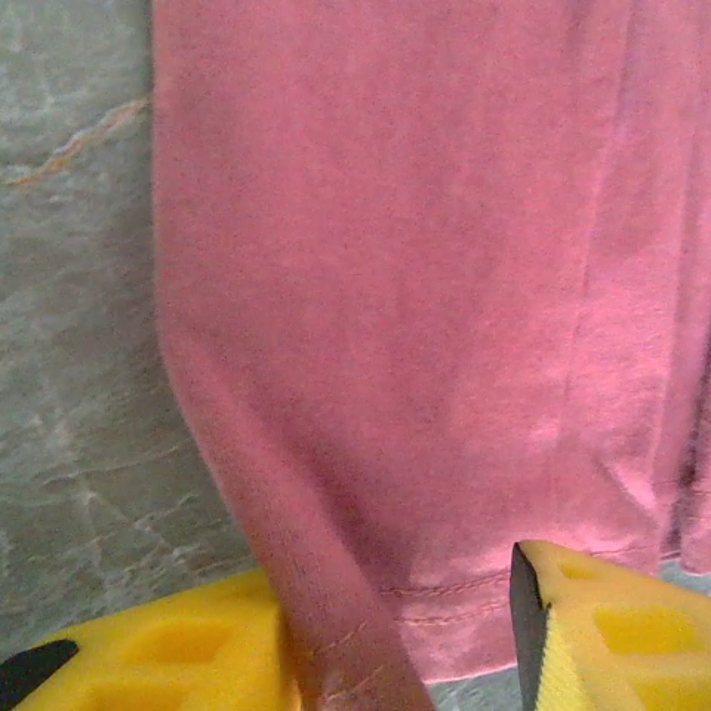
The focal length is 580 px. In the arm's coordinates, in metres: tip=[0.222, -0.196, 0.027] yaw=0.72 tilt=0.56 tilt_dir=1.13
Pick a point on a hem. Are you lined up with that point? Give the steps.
Hem: at (440, 593)
Where the gripper would land: (384, 545)
Offset right in the image ≈ 0.011 m
Offset up in the image ≈ -0.013 m
Image right, in the arm's axes = (cos(yaw), sin(yaw)) = (cos(0.72), sin(0.72)) = (0.752, 0.659)
Image up, in the arm's axes = (-sin(yaw), cos(yaw)) = (-0.659, 0.752)
Move = offset right × image right + offset up × image up = 0.011 × (0.752, 0.659) + (-0.013) × (-0.659, 0.752) = (0.017, -0.003) m
Target = tip + move = (0.222, -0.196) + (0.017, -0.003) = (0.239, -0.199) m
Distance to move = √(0.017² + (-0.003)²) = 0.017 m
Lined up (within 0.02 m)? 0.017 < 0.02, so yes
